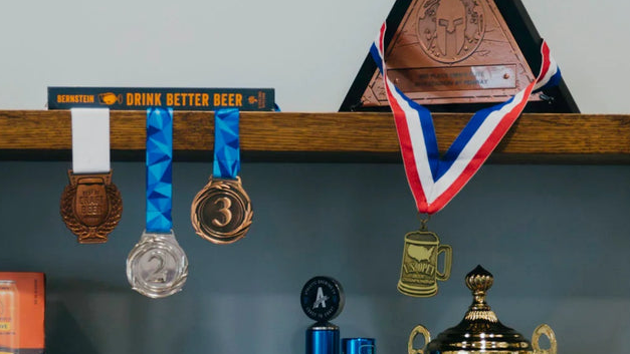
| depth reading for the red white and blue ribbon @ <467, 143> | 1.8 m. |
